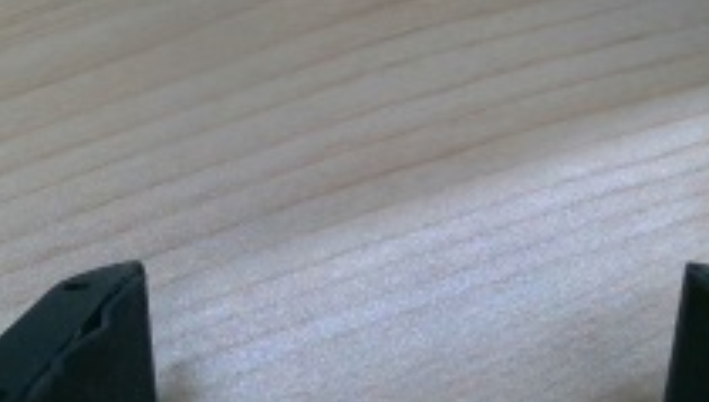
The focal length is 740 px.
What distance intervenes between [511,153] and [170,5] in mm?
73

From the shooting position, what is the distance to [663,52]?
14.3 cm

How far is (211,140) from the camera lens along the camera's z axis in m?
0.13

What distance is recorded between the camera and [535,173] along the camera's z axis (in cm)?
12.7

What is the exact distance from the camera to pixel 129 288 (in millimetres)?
82

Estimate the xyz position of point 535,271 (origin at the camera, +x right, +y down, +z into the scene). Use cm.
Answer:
(2.8, 1.1, 11.6)

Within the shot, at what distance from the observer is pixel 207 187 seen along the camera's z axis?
124 mm

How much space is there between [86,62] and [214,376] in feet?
0.23

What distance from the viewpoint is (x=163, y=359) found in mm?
107

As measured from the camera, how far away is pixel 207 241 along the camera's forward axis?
11.8 cm

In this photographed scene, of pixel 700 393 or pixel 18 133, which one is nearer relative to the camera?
pixel 700 393

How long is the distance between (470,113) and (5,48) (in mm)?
89

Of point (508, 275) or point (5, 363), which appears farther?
point (508, 275)

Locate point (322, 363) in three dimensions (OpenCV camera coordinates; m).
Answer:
(-0.005, 0.024, 0.107)

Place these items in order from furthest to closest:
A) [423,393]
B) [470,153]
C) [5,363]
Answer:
[470,153] → [423,393] → [5,363]

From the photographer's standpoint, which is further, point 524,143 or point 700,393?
point 524,143

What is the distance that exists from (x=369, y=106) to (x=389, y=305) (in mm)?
40

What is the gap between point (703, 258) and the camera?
118mm

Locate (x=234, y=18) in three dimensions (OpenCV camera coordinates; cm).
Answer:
(-2.4, -3.5, 14.7)

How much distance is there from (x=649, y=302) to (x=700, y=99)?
4.4 centimetres

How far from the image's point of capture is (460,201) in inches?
4.85

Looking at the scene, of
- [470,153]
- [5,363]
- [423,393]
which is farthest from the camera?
[470,153]

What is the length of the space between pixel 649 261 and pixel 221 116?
7.7cm
